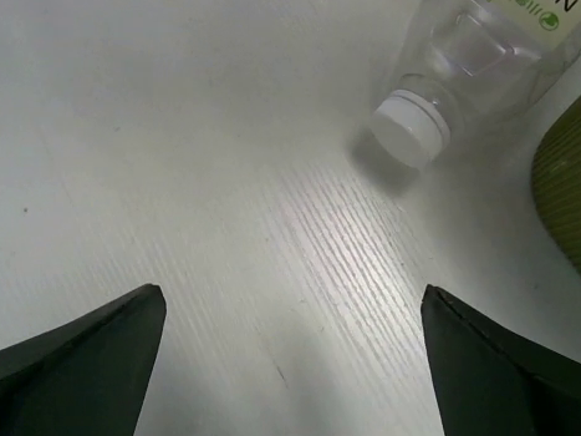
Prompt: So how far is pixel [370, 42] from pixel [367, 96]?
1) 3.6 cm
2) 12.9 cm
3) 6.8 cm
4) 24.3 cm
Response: 1

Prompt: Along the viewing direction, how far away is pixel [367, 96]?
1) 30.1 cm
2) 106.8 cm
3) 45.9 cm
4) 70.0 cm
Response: 1

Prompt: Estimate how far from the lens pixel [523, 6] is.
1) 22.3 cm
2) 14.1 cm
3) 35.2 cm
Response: 1

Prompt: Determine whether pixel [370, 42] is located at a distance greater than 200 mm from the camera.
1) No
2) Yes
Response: 2

